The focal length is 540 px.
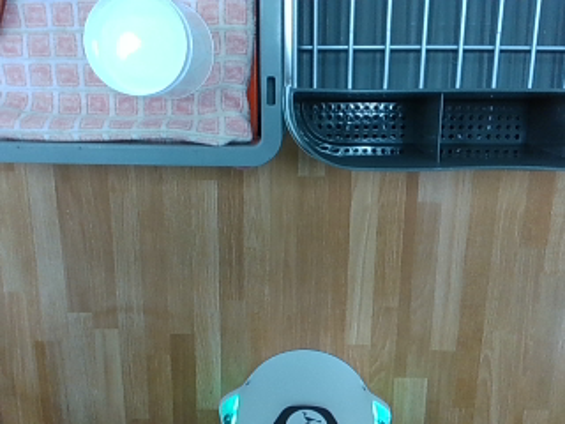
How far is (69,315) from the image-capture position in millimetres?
579

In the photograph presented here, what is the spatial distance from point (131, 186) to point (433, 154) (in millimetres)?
302

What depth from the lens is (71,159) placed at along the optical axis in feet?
1.359

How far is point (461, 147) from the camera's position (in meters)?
0.468

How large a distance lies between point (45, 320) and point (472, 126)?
0.475 m

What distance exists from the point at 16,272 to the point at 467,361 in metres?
0.487

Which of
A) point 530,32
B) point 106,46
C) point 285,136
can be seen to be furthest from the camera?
point 285,136

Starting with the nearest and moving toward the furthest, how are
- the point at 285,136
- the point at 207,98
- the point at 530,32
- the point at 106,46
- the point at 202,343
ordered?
the point at 106,46 → the point at 207,98 → the point at 530,32 → the point at 285,136 → the point at 202,343

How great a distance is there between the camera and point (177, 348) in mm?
588

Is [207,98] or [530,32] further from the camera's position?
[530,32]

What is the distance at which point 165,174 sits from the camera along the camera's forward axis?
1.762 ft

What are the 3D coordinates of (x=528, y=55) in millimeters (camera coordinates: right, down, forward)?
(201, -132, 461)

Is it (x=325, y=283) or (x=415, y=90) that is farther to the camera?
(x=325, y=283)

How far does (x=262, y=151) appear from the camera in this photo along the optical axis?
40.9cm

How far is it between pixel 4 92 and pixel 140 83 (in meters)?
0.158

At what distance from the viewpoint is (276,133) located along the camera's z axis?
406 mm

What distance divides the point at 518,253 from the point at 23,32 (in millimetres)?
492

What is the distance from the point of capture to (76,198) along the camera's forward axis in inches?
21.48

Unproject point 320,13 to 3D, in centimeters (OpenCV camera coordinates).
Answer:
(2.5, -16.9, 46.3)

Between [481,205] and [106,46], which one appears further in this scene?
[481,205]

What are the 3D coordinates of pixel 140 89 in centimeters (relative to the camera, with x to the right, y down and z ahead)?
(-9.6, -7.7, 34.5)

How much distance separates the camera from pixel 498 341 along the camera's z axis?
0.583 metres

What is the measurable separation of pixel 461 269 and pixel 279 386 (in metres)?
0.227
